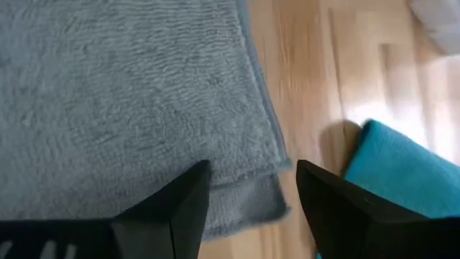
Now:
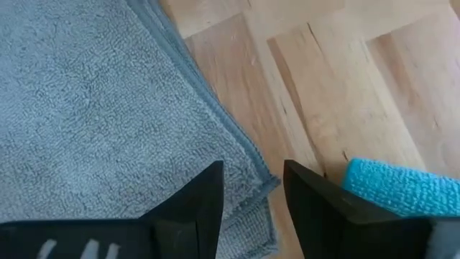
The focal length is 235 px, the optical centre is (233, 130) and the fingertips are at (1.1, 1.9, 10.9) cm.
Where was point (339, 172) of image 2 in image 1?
[357, 130]
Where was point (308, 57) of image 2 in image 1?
[351, 35]
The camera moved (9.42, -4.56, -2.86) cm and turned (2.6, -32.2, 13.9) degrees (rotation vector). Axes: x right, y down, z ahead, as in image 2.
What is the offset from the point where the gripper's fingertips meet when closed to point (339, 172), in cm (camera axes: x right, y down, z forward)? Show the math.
In image 1: (357, 130)
Lens distortion: small
With the camera's turn undone = (357, 130) rotated by (-2.6, 32.2, -13.9) degrees = (630, 68)
Parallax in x = 630 − 339 = 291 px
Pixels from centre = 630 − 233 = 397 px
Depth = (focal length × move right − pixels from centre × move ahead) ÷ parallax = (235 × 9.42 − 397 × (-2.86)) ÷ 291 = (2213.7 − (-1135.42)) ÷ 291 = 3349.12 ÷ 291 = 11.5 cm
Right of the camera = (x − centre x) × depth ÷ focal length = (339 − 233) × 11.5 ÷ 235 = 5.2 cm
Down from the camera = (y − centre y) × depth ÷ focal length = (172 − 130) × 11.5 ÷ 235 = 2.1 cm
From the fingertips = (right, down, depth) − fingertips = (5.2, 2.1, 11.5) − (1.1, 1.9, 10.9) = (4.1, 0.2, 0.6) cm
Between the fingers? maybe
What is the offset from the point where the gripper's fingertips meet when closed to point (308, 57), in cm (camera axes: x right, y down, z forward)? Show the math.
In image 1: (351, 35)
Lens distortion: small
With the camera's turn undone = (351, 35) rotated by (-2.6, 32.2, -13.9) degrees = (554, -71)
Parallax in x = 554 − 308 = 246 px
Pixels from centre = 554 − 233 = 321 px
Depth = (focal length × move right − pixels from centre × move ahead) ÷ parallax = (235 × 9.42 − 321 × (-2.86)) ÷ 246 = (2213.7 − (-918.06)) ÷ 246 = 3131.76 ÷ 246 = 12.7 cm
Right of the camera = (x − centre x) × depth ÷ focal length = (308 − 233) × 12.7 ÷ 235 = 4.1 cm
Down from the camera = (y − centre y) × depth ÷ focal length = (57 − 130) × 12.7 ÷ 235 = -3.9 cm
From the fingertips = (right, down, depth) − fingertips = (4.1, -3.9, 12.7) − (1.1, 1.9, 10.9) = (3.0, -5.8, 1.8) cm
Between the fingers? no
